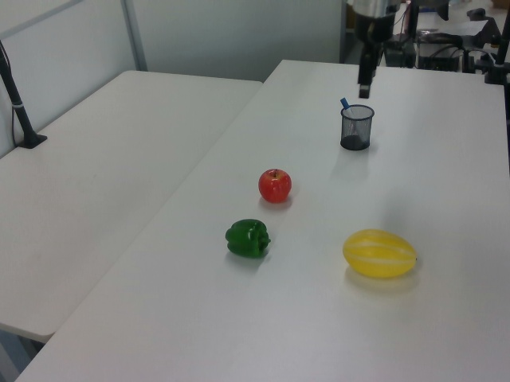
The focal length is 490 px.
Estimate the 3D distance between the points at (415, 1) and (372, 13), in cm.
10.5
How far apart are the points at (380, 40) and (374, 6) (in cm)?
7.1
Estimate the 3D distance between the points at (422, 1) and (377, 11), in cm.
11.7
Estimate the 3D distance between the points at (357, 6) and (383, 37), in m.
0.079
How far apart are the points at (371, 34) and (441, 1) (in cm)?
16.6
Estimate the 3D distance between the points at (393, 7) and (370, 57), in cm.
9.5
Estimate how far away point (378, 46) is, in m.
0.978
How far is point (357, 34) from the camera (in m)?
0.940
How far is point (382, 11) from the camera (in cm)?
88.1
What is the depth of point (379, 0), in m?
0.867
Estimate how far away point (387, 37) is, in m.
0.929
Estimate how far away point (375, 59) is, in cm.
96.1
